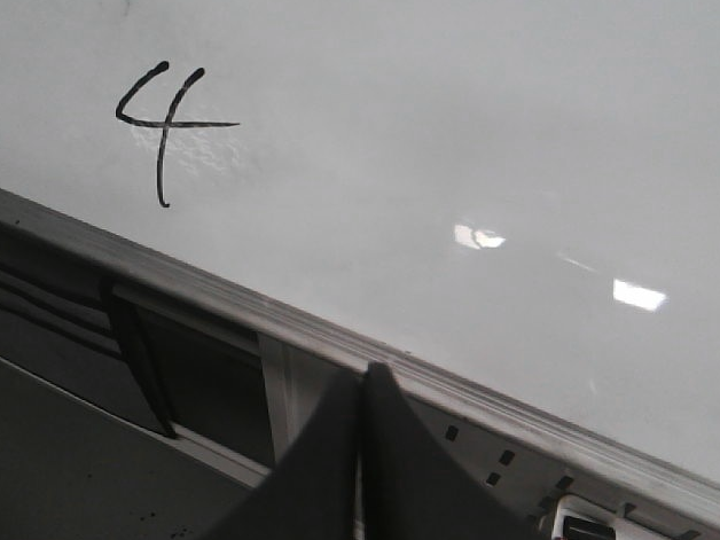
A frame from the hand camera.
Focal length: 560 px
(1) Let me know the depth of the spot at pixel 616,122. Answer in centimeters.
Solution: About 24 centimeters
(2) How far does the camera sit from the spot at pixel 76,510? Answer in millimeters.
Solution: About 1028 millimeters
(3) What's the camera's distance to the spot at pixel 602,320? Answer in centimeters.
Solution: About 26 centimeters
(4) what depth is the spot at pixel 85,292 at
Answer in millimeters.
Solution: About 468 millimeters
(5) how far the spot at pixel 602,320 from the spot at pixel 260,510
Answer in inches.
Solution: About 9 inches
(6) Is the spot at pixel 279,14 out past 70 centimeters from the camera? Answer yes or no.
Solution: No
